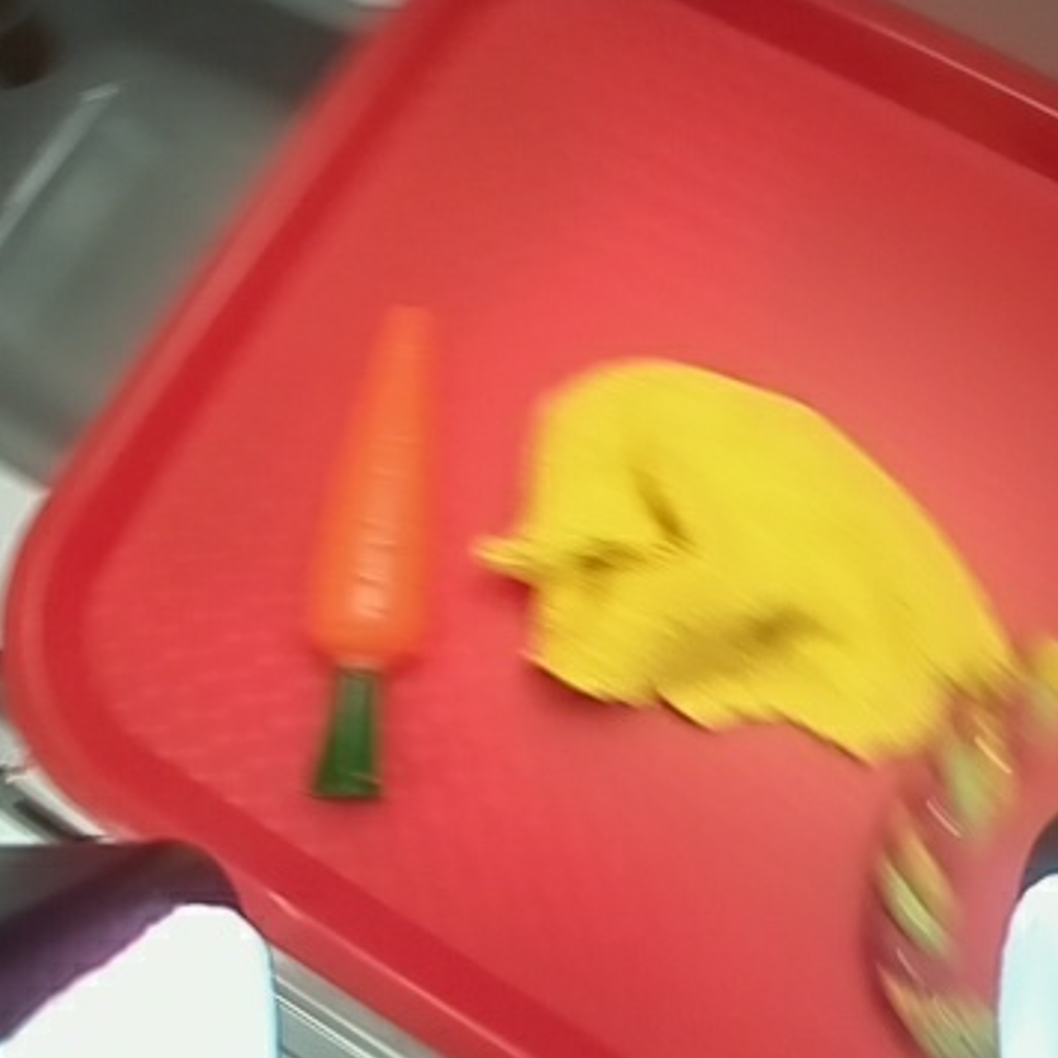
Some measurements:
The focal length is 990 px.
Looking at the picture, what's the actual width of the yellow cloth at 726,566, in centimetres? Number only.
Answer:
8.5
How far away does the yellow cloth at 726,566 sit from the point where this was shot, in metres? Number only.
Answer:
0.235
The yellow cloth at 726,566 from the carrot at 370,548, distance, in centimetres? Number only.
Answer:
8.7
